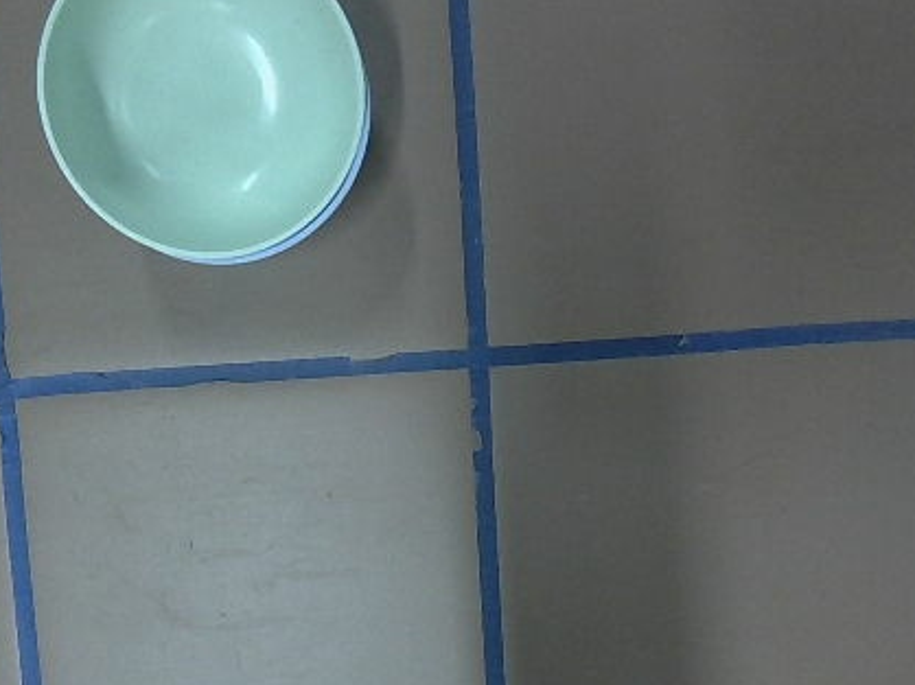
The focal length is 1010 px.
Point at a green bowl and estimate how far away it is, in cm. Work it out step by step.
Pixel: (200, 64)
Endpoints: (38, 93), (366, 93)
Size in the image = 366 − 38 = 328 px
Physical size ≈ 14.1 cm
Depth = focal length × physical size ÷ size in the image = 1010 × 14.1 ÷ 328 = 43.4 cm
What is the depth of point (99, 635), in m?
0.528
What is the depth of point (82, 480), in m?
0.521
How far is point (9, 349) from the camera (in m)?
0.515
